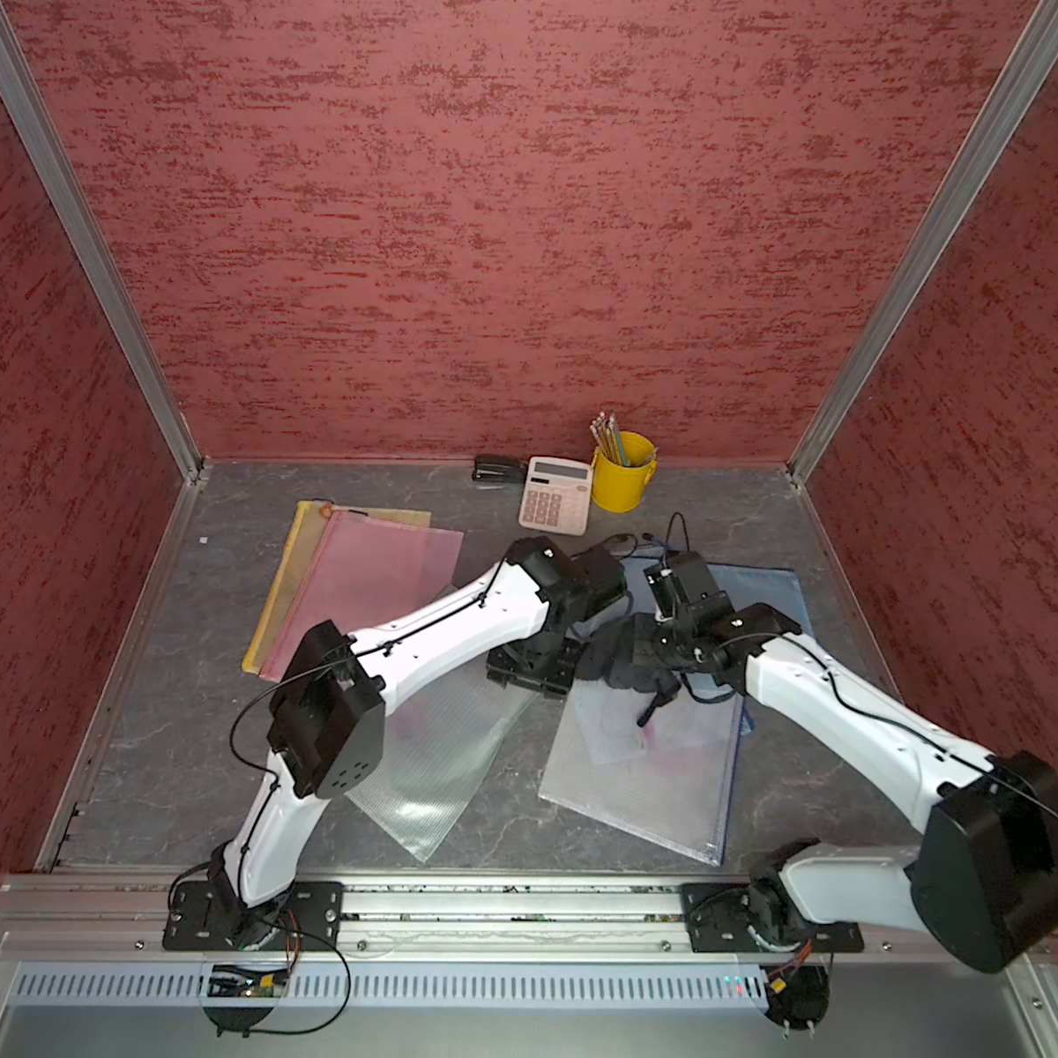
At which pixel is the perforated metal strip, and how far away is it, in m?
(139, 987), 0.715 m
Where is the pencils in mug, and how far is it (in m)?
(606, 431), 1.056 m
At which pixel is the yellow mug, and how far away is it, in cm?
(618, 486), 112.3 cm
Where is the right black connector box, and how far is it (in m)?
(804, 994), 0.725 m
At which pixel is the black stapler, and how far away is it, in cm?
(489, 471), 120.4 cm
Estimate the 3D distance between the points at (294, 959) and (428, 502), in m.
0.716
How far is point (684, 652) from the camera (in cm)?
68.2
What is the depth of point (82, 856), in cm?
80.0
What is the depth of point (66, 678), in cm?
89.4
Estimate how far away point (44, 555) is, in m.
0.844
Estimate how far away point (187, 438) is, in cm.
120.6
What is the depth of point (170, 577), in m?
1.086
